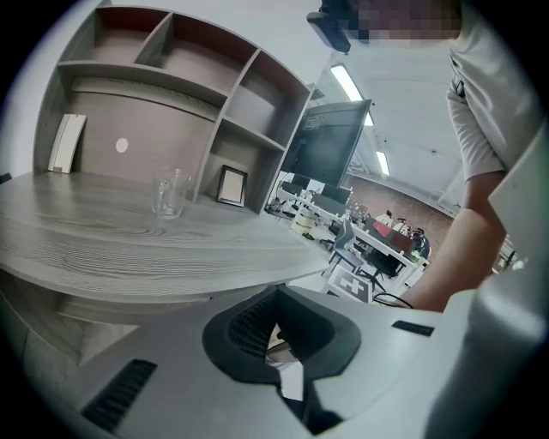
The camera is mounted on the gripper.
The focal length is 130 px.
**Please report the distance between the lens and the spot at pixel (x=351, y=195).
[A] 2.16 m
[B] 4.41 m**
[A] 2.16 m

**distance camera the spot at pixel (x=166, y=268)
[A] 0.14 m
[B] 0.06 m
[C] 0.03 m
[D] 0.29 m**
[A] 0.14 m

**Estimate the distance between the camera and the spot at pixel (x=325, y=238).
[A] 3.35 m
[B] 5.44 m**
[A] 3.35 m

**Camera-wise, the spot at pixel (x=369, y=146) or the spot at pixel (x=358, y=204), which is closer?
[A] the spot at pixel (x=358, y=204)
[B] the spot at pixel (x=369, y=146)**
[A] the spot at pixel (x=358, y=204)

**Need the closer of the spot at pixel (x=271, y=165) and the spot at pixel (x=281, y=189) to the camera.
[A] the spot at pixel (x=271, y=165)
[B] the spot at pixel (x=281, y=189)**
[A] the spot at pixel (x=271, y=165)

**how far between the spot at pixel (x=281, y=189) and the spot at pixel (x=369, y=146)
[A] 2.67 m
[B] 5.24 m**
[A] 2.67 m

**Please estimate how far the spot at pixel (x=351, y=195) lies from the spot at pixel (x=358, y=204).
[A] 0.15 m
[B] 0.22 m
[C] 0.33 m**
[B] 0.22 m

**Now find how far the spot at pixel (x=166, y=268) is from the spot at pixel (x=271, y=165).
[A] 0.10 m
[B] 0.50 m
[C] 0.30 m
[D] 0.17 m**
[B] 0.50 m

